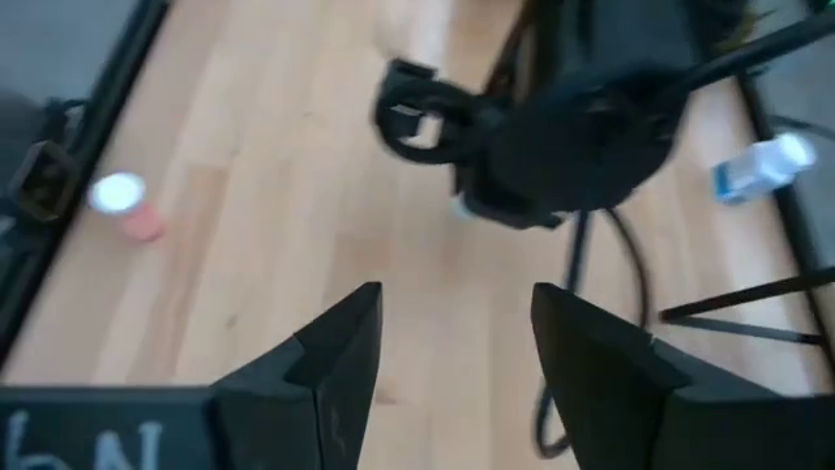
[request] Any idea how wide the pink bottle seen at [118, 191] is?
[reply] 28 millimeters
